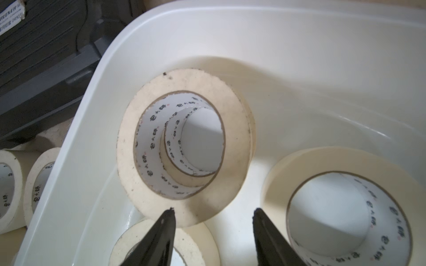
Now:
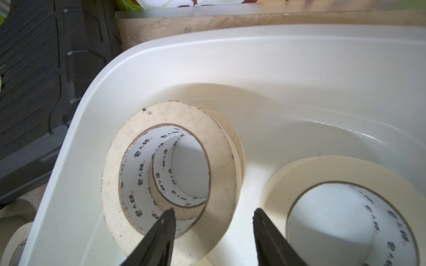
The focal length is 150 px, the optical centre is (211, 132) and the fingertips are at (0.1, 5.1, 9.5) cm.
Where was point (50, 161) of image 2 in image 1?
[77, 85]
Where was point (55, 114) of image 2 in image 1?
[82, 34]
